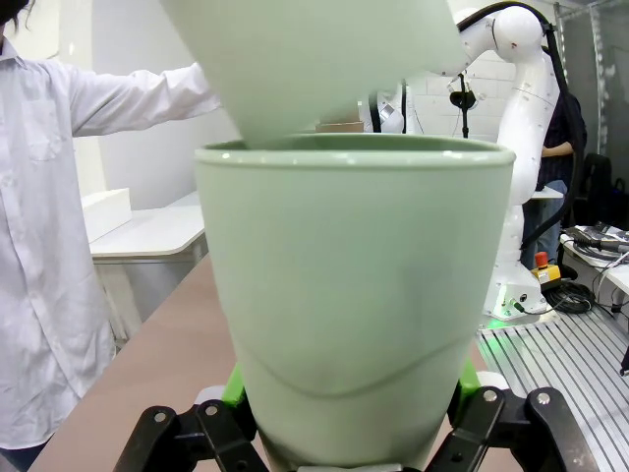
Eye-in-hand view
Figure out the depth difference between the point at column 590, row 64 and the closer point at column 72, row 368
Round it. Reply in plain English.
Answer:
By about 214 centimeters.
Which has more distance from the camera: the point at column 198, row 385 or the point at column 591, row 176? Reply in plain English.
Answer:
The point at column 591, row 176 is deeper.
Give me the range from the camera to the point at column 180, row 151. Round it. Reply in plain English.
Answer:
Somewhere near 253 centimeters.
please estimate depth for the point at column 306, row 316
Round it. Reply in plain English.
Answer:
Maybe 7 centimeters.
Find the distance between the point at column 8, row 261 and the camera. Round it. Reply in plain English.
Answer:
About 39 centimeters.
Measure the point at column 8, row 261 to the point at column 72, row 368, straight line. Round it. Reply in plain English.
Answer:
My estimate is 23 centimeters.
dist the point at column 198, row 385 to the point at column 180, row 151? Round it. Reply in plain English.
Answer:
It's about 240 centimeters.
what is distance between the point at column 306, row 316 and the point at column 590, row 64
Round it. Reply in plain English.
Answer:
It's about 437 centimeters.
